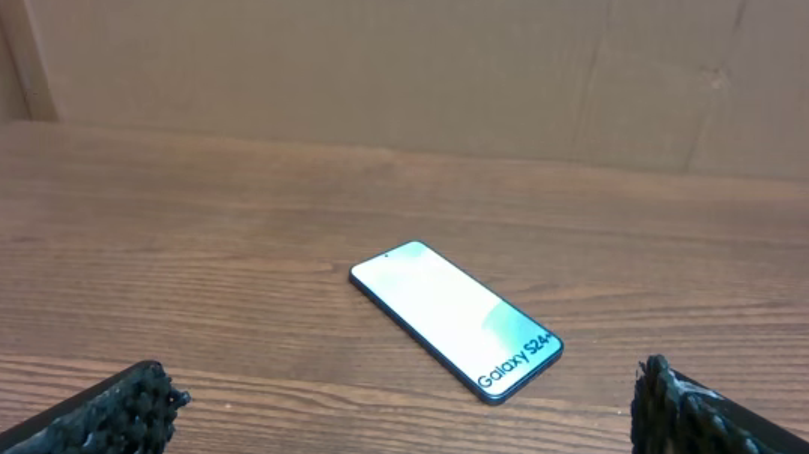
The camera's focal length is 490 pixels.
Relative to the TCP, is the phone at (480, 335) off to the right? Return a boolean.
true
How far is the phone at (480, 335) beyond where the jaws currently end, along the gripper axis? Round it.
19 cm
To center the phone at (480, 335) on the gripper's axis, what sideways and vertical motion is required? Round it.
right 5 cm / down 15 cm
